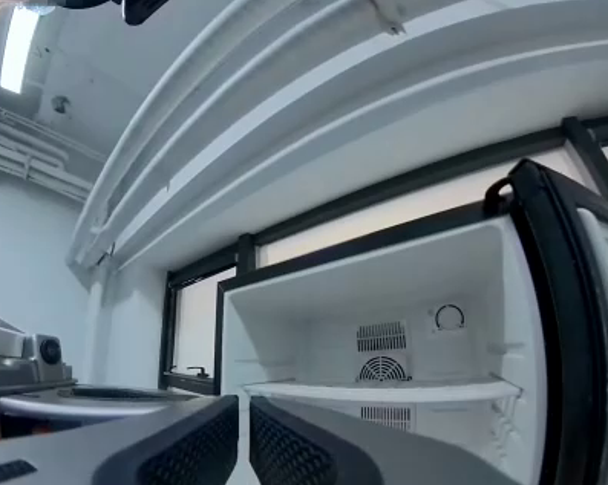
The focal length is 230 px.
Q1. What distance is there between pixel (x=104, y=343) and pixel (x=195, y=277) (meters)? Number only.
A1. 1.161

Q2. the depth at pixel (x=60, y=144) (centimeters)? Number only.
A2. 155.4

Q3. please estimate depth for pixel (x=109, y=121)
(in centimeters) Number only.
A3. 168.9

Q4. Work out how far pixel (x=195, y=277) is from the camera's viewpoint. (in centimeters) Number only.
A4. 149.3

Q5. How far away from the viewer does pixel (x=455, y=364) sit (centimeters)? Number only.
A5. 31.4

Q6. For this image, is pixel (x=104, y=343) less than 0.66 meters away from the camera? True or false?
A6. False

